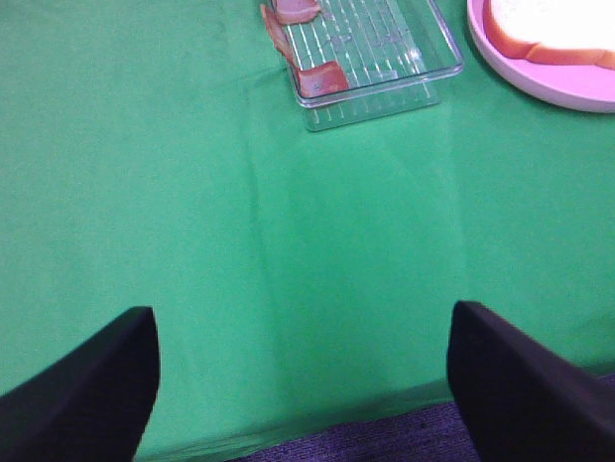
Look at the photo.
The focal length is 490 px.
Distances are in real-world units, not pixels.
The Euclidean distance from pixel 321,102 to pixel 298,254 measures 0.117 m.
The Euclidean distance from pixel 367,9 to pixel 278,237 measures 0.249 m.
The Euclidean distance from pixel 190,273 to pixel 233,292 measures 0.036 m.
The estimated depth of pixel 298,254 from the camera is 0.369 m.
Relative to the camera, pixel 278,237 sits at a depth of 0.375 m.
Of pixel 367,9 and pixel 233,292, the one with the larger depth is pixel 367,9.
